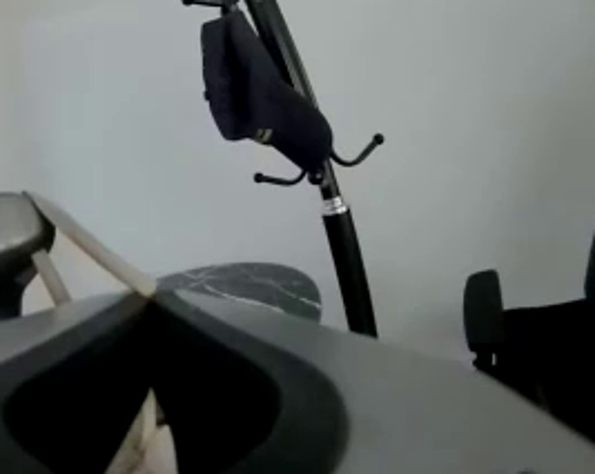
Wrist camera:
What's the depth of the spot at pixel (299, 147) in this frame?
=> Around 1.7 feet.
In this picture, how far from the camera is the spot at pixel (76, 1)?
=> Around 3.6 feet.
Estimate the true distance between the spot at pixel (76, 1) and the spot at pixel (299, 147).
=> Around 4.9 feet.
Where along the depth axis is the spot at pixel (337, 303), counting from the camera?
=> Around 4.3 feet.
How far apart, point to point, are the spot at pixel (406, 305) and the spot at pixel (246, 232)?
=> Around 2.0 feet.
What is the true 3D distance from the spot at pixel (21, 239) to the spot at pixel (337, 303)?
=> Around 4.2 feet.
